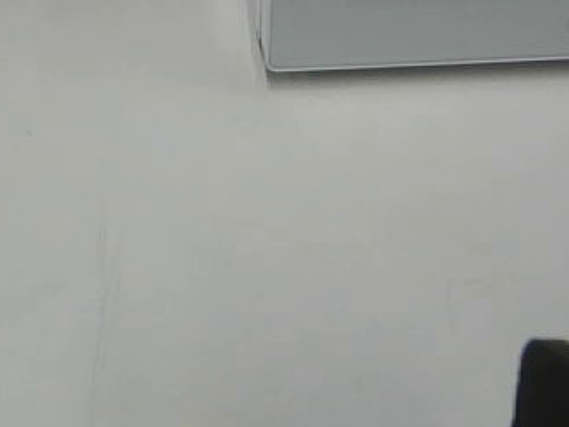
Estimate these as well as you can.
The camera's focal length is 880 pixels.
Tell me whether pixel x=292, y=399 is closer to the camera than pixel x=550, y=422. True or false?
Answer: False.
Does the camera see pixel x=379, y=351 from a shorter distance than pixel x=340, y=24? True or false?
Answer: True.
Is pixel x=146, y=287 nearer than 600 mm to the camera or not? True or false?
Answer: True.
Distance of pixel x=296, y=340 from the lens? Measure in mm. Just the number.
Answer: 424
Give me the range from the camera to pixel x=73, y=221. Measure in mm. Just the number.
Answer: 467
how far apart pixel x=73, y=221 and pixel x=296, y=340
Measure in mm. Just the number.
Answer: 139
